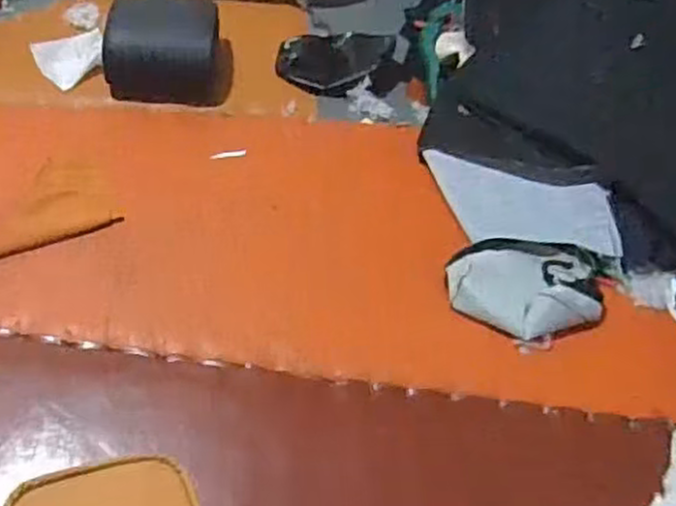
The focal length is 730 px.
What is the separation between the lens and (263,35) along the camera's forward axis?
131.3cm

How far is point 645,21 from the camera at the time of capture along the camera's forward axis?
122.7cm

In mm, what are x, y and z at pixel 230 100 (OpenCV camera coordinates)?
(-189, -263, 1236)

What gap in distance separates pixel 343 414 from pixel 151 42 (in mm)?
664

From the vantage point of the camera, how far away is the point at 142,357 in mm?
916

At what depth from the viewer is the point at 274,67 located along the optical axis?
4.225 ft

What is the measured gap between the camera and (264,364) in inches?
37.20

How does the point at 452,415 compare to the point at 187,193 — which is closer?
the point at 452,415

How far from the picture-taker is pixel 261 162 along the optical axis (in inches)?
45.66

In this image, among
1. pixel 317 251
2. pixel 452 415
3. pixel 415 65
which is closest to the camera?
pixel 452 415

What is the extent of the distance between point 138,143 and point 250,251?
0.268m

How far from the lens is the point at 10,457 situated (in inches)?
31.36

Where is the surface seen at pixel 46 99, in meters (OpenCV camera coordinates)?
(-0.486, -0.256, 1.152)

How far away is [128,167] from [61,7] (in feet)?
1.482

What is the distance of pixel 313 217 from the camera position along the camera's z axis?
1.101 meters

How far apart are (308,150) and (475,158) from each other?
260mm

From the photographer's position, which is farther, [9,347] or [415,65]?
[415,65]

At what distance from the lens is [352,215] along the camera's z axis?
1.110 meters

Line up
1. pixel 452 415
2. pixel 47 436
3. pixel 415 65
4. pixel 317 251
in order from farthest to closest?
pixel 415 65 → pixel 317 251 → pixel 452 415 → pixel 47 436

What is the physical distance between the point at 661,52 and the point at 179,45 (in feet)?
2.440

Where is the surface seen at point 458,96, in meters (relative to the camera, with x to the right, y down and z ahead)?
(0.189, -0.257, 1.235)

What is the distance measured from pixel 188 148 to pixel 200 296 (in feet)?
0.915
